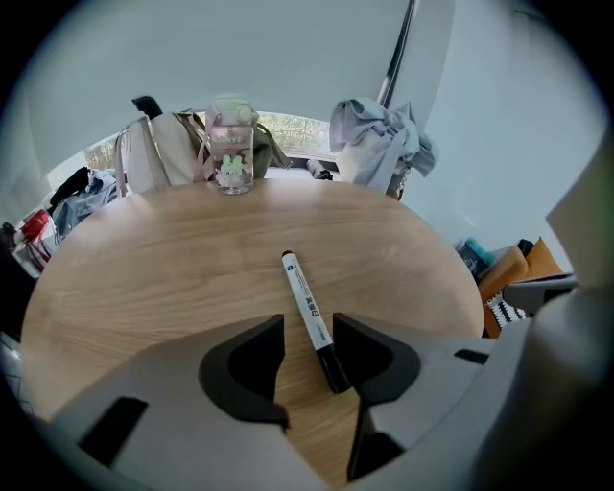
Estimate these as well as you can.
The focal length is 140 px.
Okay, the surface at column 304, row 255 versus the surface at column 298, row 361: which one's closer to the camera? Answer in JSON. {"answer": "surface at column 298, row 361"}
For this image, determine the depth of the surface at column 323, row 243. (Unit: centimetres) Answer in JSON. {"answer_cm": 20.7}
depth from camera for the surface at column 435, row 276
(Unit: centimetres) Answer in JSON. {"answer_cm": 19.8}
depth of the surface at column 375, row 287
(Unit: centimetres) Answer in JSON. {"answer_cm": 16.6}
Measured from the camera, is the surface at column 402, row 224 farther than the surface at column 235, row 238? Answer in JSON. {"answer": true}
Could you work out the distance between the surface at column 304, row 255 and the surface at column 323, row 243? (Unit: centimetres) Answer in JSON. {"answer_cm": 3.9}
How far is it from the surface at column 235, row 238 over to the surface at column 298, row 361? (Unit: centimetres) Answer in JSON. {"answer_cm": 16.1}
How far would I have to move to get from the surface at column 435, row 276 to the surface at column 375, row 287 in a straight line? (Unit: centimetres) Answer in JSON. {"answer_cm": 13.8}
